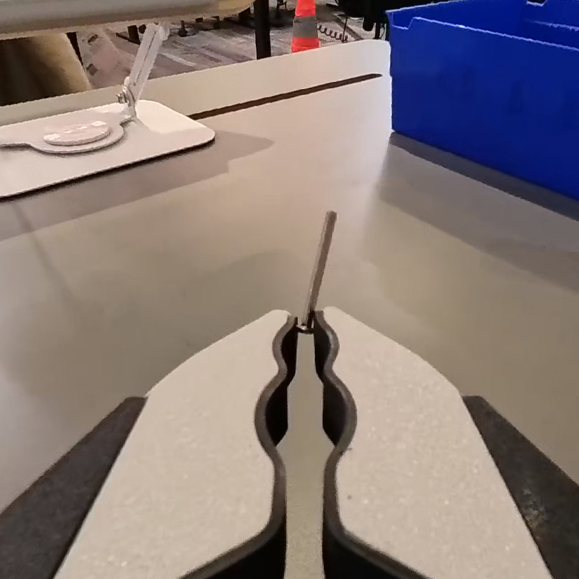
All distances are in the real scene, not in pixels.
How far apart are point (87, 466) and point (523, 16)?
26.14 inches

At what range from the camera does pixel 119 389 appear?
25.0 cm

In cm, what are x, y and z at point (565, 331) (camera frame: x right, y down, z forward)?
(15.5, 2.5, 27.8)

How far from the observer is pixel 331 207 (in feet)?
1.337

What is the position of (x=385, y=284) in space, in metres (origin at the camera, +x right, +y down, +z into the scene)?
(0.061, 0.000, 0.321)

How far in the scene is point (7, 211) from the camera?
1.346 ft

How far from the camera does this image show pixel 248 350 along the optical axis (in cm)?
10.8

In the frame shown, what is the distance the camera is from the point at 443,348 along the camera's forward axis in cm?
26.9

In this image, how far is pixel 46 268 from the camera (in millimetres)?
343

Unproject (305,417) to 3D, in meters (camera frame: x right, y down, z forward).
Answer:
(0.008, 0.062, 0.233)

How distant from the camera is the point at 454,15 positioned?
53.4 centimetres

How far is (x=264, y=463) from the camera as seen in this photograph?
0.078 metres

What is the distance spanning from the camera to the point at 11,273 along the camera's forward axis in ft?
1.114
